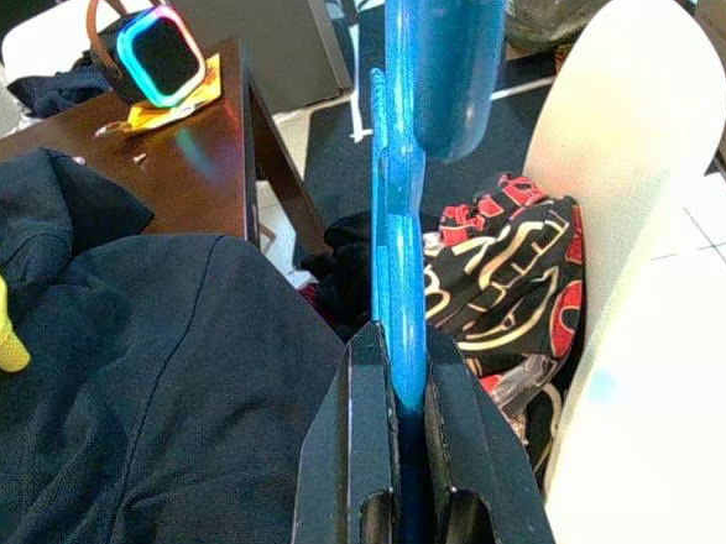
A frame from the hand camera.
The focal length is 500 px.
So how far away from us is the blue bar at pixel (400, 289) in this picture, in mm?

about 89mm

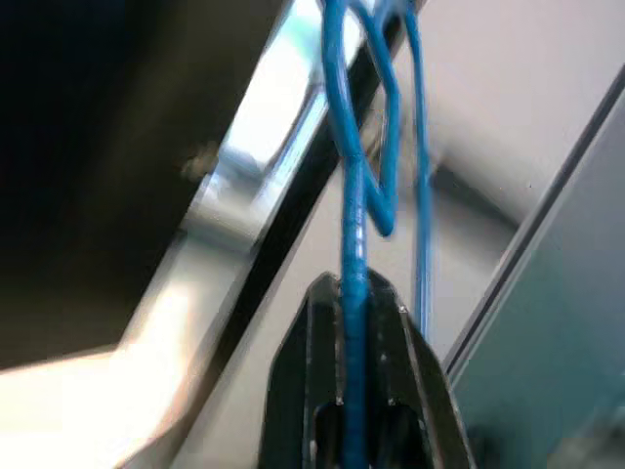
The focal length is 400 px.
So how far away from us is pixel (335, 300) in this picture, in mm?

about 85mm

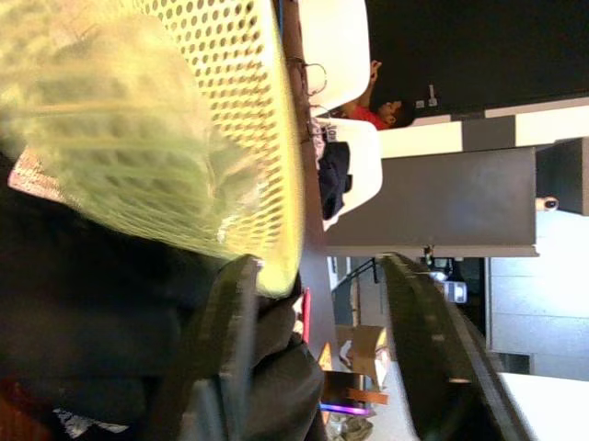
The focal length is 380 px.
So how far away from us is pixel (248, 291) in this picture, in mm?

about 90mm

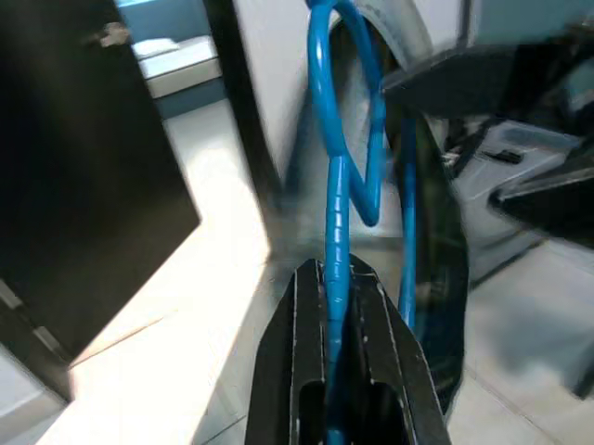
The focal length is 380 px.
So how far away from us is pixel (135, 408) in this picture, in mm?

about 996mm

